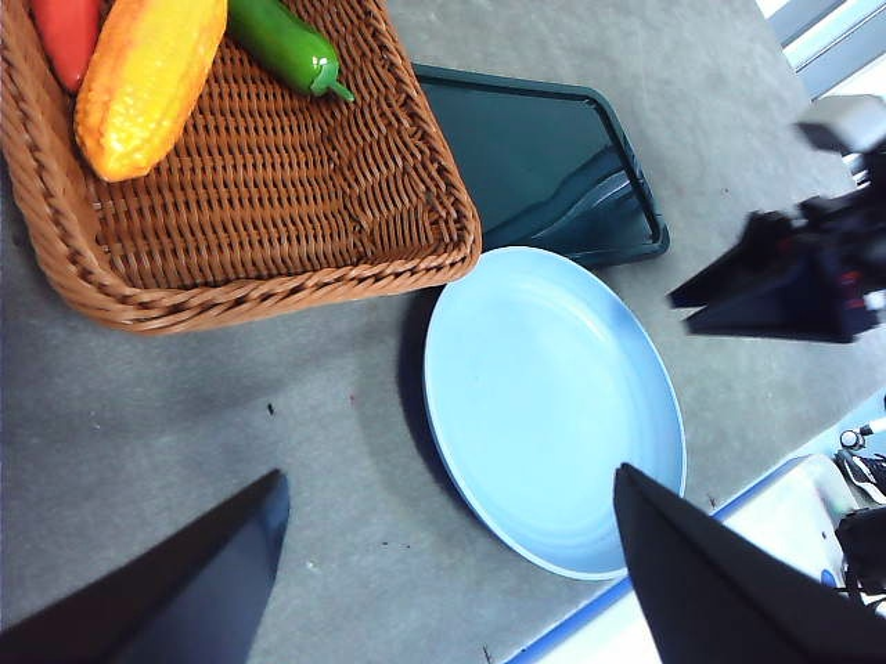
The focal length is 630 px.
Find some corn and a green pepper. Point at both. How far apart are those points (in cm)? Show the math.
Corn: pixel (155, 51), depth ≈ 26.8 cm
Green pepper: pixel (287, 47), depth ≈ 33.4 cm
Difference across the image ≈ 5.0 cm
Depth difference = 33.4 - 26.8 = 6.6 cm
Straight-line distance = sqrt(difference across the image^2 + depth difference^2) = sqrt(5.0^2 + 6.6^2) = 8.3 cm
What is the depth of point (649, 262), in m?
0.527
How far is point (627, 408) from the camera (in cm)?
43.9
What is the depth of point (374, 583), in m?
0.295
